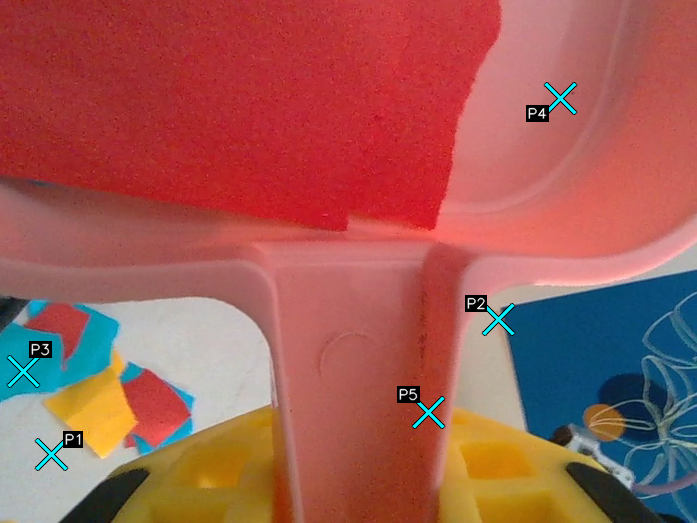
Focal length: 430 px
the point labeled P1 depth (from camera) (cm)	31.0
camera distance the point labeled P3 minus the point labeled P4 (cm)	21.9
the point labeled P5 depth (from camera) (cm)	6.3
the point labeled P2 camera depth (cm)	86.1
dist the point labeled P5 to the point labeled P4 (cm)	6.9
